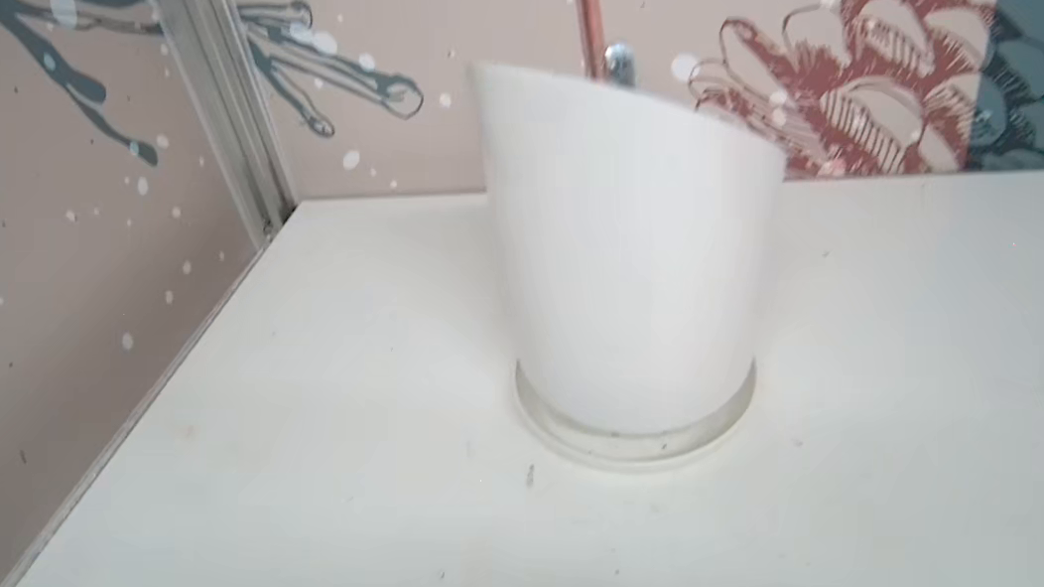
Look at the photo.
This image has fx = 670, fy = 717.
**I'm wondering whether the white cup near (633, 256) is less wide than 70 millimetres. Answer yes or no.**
no

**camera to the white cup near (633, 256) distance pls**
approx. 0.225 metres

